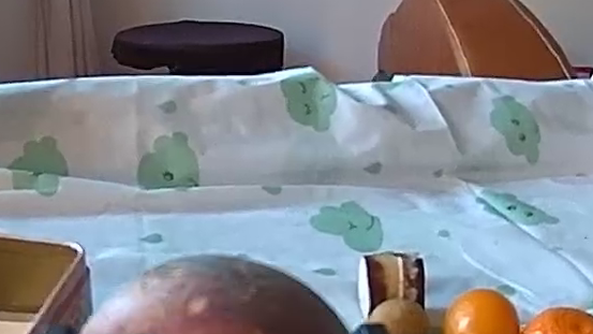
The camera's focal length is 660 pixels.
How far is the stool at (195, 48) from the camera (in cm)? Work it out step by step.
Real span ≈ 57.4 cm
Endpoints: (112, 48), (283, 48)
Span in pixels = 283 - 112 = 171 px
Distance from the camera = focal length × real span / span in pixels = 660 × 57.4 / 171 = 221.5 cm
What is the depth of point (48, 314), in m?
0.225
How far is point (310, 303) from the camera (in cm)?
9.8
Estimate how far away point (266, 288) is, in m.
0.096
